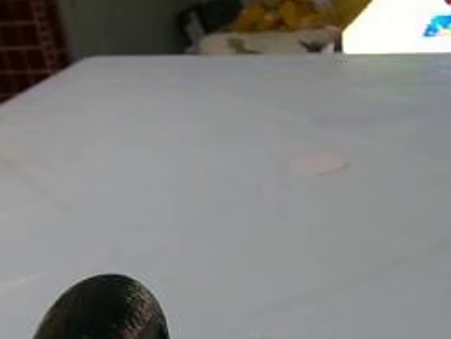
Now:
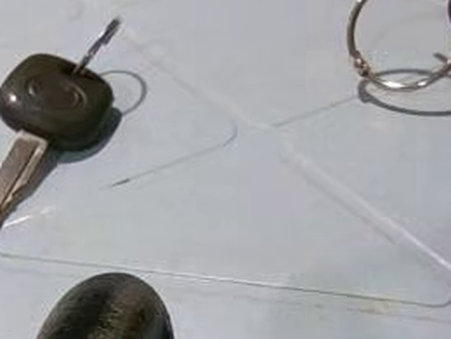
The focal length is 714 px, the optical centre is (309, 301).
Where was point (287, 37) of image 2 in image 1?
out of view
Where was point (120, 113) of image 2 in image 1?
out of view
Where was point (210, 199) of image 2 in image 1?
out of view
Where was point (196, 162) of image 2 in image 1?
out of view
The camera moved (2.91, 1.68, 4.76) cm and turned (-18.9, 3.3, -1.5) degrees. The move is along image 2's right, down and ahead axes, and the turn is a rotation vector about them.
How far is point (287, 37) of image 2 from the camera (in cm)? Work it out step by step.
Same point in image 1: out of view, so can't triangulate
Estimated depth ≈ 27.6 cm
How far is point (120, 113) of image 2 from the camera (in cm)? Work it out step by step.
Same point in image 1: out of view, so can't triangulate
Estimated depth ≈ 24.6 cm
